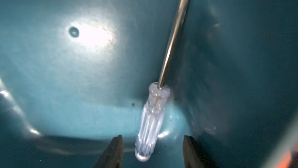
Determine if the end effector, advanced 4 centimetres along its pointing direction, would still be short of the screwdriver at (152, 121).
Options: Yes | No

No

